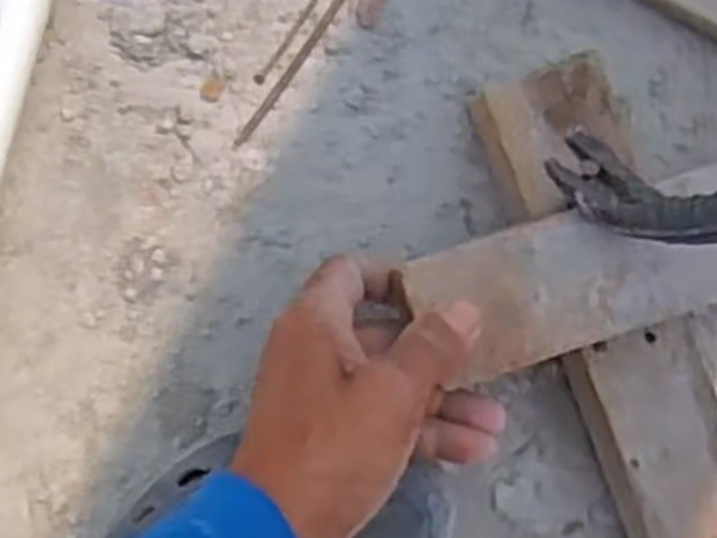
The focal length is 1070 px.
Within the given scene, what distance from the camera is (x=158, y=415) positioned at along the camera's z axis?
1.564ft

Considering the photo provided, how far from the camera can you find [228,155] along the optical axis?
48.1 cm

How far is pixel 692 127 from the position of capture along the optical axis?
54.4 cm

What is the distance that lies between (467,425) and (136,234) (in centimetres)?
16.4

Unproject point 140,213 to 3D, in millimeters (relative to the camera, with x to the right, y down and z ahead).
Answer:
(-98, -25, 470)

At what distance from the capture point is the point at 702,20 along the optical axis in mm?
531

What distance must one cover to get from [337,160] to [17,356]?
170 mm

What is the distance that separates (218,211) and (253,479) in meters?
0.149

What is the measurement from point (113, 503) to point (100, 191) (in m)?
0.139

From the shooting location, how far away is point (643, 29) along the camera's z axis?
1.752 ft

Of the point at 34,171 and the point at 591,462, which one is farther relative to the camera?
the point at 591,462

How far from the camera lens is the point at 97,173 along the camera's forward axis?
0.466m

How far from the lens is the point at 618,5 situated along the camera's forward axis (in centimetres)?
53.0

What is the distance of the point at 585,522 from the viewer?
525mm

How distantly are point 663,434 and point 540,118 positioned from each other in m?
0.148

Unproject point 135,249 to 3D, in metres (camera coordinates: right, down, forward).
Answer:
(-0.100, -0.009, 0.468)

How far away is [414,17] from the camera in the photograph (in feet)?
1.650

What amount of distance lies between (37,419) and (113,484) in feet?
0.147

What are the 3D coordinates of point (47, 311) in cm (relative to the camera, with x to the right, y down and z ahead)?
(-13.8, 1.9, 46.1)

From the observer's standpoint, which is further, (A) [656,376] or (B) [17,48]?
(A) [656,376]
